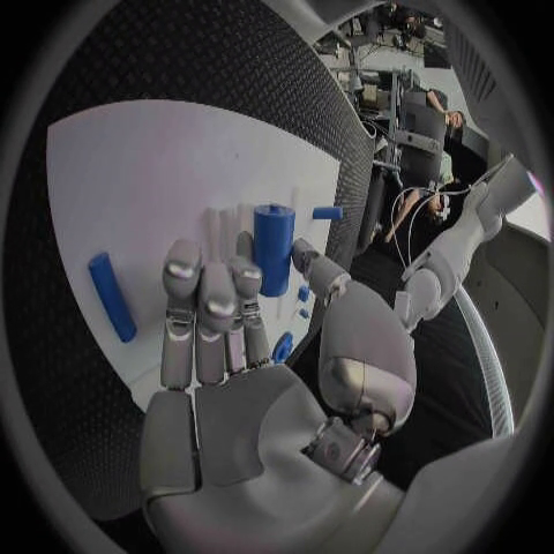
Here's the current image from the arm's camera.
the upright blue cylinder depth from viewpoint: 11.5 centimetres
